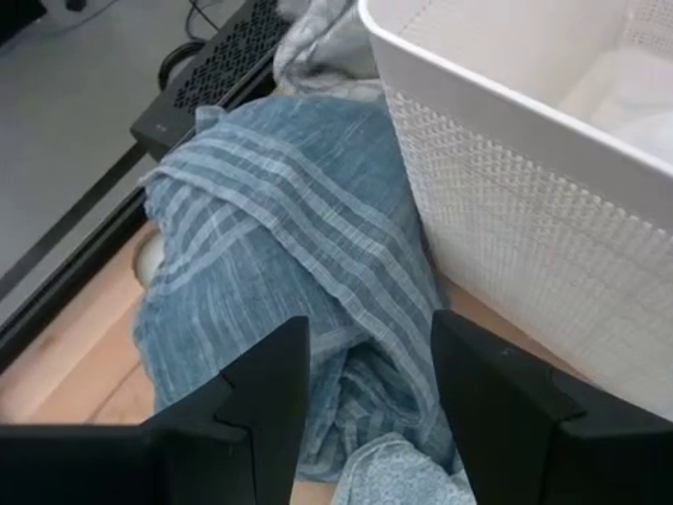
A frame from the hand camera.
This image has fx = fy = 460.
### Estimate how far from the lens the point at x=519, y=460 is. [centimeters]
roughly 6.7 cm

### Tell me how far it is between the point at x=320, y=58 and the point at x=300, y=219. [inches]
roughly 5.3 in

